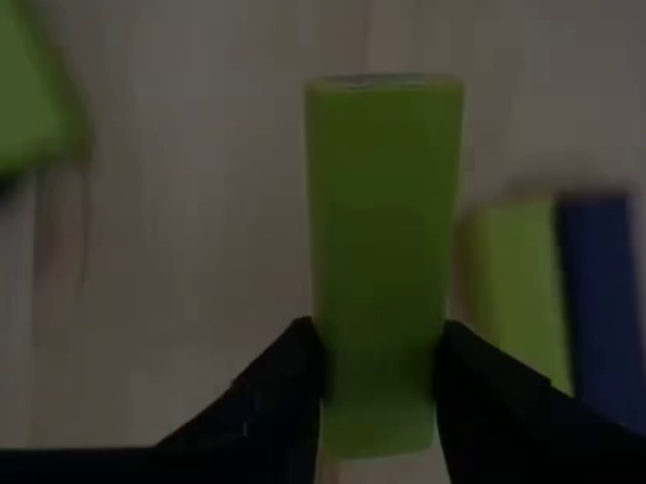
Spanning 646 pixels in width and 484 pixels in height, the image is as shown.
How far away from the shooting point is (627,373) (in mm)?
152

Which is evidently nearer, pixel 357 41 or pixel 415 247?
pixel 415 247

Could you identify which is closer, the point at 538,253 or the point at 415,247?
the point at 415,247

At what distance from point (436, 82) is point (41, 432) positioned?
0.492 feet

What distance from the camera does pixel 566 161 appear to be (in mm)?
160

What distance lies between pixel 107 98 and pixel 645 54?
0.166m

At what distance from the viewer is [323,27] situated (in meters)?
0.152

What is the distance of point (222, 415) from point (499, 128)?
0.129 m

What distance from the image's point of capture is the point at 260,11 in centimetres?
15.1

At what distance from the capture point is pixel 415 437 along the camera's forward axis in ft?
0.335

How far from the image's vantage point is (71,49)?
0.147 metres

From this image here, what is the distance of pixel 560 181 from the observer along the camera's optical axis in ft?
0.527

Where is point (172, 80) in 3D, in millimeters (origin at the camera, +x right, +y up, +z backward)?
(-44, 47, -150)

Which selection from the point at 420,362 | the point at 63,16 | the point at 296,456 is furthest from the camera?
the point at 63,16

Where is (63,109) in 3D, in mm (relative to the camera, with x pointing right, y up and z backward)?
(-70, 36, -138)

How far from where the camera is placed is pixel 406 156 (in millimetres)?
79

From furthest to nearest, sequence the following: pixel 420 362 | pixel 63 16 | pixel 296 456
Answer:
pixel 63 16
pixel 420 362
pixel 296 456

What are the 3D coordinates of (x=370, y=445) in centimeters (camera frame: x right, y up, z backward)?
(1.0, -4.2, -10.4)

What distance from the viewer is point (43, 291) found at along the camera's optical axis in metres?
0.150

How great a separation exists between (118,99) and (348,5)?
2.86 inches

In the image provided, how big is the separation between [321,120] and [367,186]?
12 millimetres

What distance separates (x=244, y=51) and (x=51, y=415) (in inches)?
4.84

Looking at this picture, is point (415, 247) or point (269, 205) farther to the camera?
point (269, 205)
